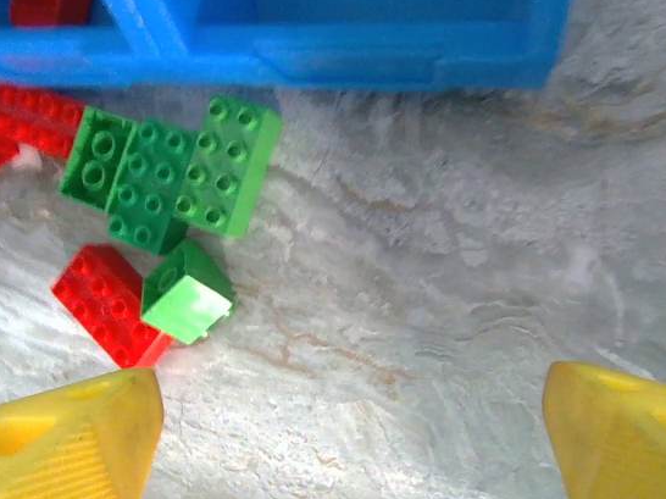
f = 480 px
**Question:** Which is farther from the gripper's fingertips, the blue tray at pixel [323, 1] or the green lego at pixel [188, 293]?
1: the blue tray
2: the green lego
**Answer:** 1

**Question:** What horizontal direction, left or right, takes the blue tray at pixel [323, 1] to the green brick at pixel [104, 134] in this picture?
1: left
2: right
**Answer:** 1

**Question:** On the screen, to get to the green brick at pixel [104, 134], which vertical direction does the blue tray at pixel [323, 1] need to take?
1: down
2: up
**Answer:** 1

